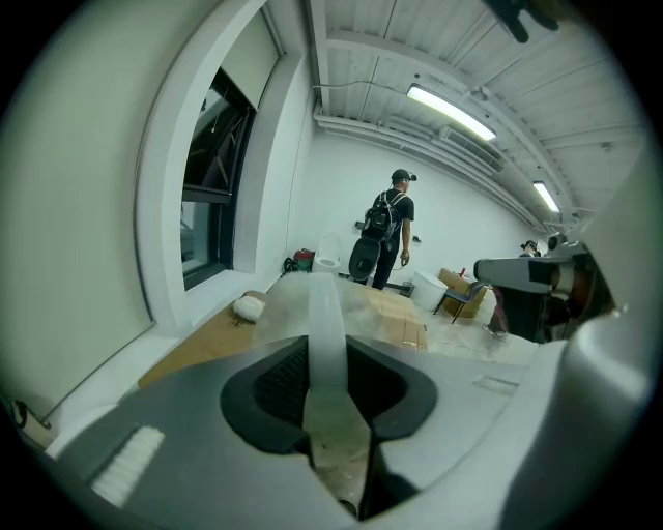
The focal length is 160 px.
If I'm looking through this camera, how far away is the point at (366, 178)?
2.51 meters
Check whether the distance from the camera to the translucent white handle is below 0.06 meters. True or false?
false
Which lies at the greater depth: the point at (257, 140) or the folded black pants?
not in frame
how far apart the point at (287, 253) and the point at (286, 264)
0.19 meters
